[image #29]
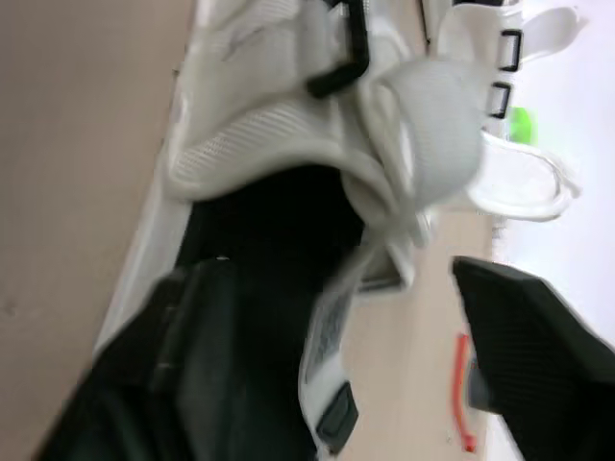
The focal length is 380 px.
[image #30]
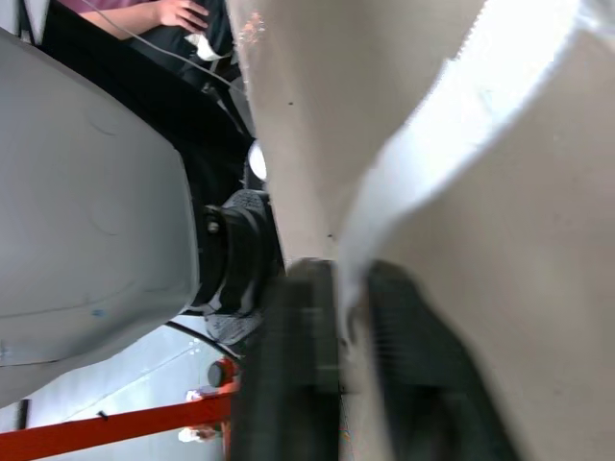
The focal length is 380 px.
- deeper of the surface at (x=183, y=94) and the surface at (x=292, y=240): the surface at (x=183, y=94)
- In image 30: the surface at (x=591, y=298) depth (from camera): 8.9cm
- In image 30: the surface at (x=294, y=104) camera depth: 18.2cm
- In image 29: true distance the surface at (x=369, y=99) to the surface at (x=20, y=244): 8.7cm
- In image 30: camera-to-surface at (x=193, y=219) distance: 23.0cm
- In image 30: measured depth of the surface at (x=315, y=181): 16.2cm
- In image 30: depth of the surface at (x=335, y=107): 16.3cm
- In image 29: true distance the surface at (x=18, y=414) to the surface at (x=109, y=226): 4.7cm
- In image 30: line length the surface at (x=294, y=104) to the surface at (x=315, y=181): 4.6cm
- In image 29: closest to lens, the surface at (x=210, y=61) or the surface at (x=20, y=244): the surface at (x=20, y=244)
